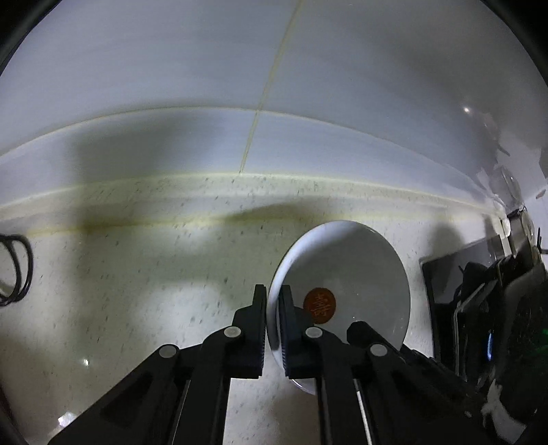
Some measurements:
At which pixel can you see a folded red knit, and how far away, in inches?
This image doesn't seem to have a folded red knit in it.
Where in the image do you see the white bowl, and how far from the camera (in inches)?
column 356, row 274, 5 inches
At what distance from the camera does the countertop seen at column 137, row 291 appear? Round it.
It's about 4 inches away.
